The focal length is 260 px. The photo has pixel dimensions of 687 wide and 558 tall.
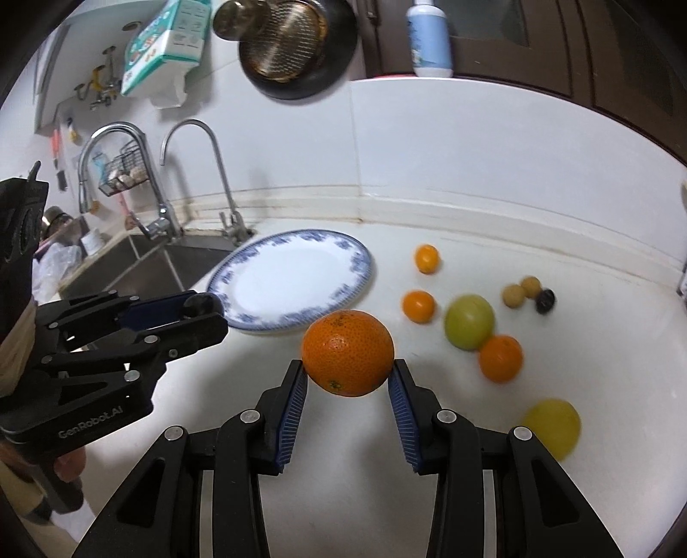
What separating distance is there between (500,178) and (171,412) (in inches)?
19.77

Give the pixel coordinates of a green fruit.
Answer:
(469, 322)

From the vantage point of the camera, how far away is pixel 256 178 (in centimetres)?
49.0

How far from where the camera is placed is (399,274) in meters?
0.32

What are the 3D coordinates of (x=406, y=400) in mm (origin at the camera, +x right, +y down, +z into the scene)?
(21, 37, 87)

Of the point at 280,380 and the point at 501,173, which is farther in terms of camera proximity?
the point at 501,173

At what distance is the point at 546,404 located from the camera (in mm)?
127

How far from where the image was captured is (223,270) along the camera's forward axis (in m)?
0.35

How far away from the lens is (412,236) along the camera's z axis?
392 mm

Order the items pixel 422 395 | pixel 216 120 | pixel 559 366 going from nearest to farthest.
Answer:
1. pixel 422 395
2. pixel 559 366
3. pixel 216 120

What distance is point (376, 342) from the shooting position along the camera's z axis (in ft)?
0.33

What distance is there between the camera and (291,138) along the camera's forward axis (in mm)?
407

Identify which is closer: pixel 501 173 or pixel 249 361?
pixel 249 361

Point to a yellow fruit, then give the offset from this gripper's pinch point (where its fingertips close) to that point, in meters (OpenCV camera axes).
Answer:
(552, 427), offset (0.126, 0.045, -0.018)

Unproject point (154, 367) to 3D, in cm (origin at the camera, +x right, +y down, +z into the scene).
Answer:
(-8.3, 3.1, 8.9)

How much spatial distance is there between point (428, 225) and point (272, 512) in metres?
0.42

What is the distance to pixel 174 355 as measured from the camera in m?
0.11

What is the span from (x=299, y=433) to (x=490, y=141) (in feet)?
1.37

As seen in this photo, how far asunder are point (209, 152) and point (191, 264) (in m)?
0.27
